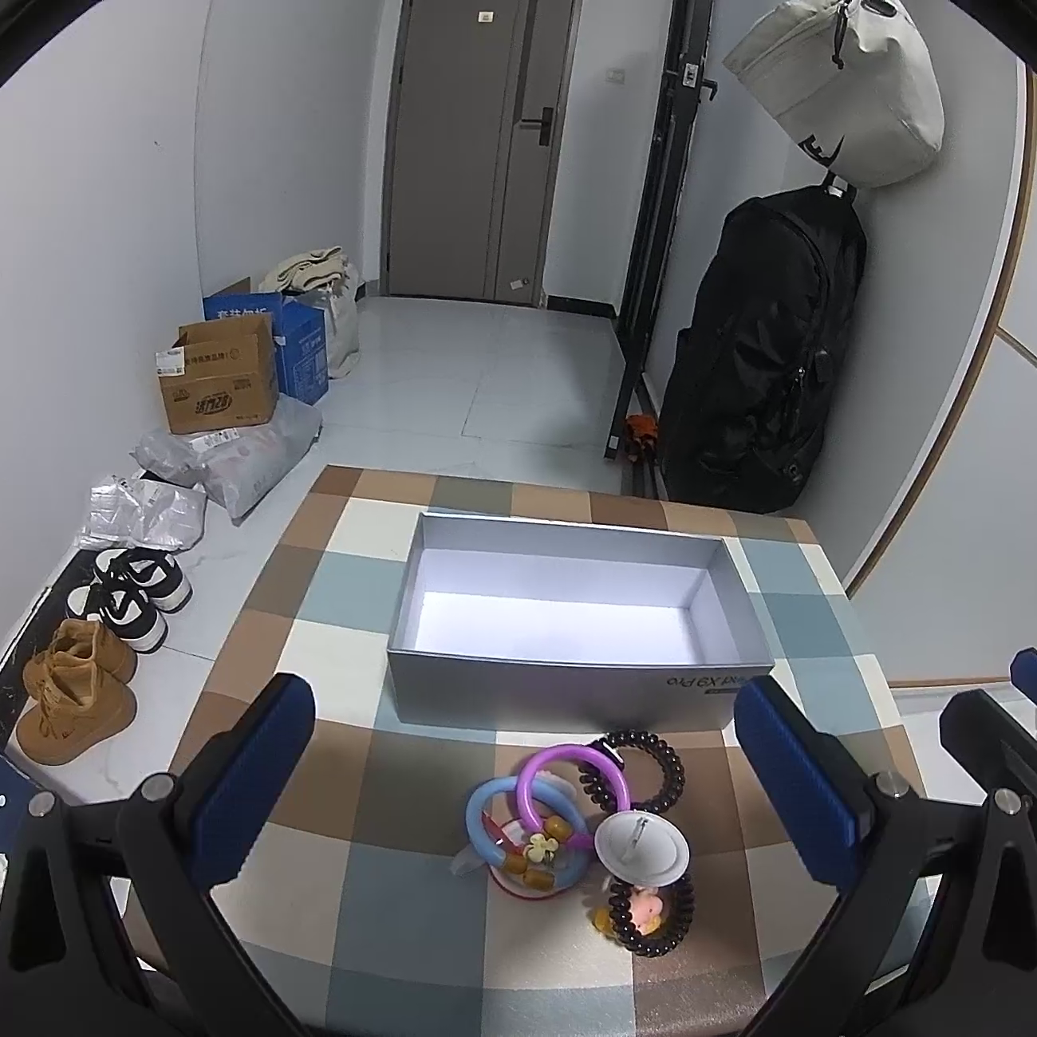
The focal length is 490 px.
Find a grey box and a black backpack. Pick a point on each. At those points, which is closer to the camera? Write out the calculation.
Grey box: pixel (525, 624), depth ≈ 29.4 cm
Black backpack: pixel (764, 344), depth ≈ 45.2 cm
Compare the depths: 29.4 < 45.2
Answer: grey box
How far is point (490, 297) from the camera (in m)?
2.33
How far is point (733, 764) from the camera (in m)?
0.23
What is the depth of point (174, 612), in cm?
73.3
